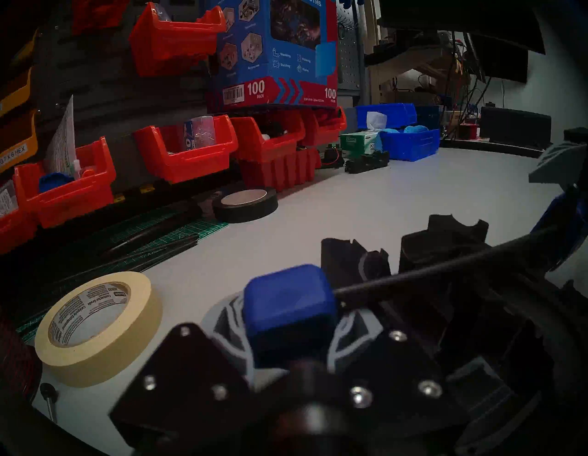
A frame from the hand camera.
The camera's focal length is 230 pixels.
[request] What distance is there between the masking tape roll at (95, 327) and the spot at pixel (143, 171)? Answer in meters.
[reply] about 0.277 m
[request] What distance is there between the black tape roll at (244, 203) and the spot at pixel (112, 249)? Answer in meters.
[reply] about 0.197 m
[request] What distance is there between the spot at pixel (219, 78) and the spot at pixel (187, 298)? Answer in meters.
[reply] about 0.355 m
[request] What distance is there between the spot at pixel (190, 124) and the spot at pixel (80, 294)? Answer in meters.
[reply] about 0.257 m
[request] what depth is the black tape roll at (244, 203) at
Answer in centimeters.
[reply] about 34.0 cm
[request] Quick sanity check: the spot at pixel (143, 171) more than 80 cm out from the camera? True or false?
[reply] false
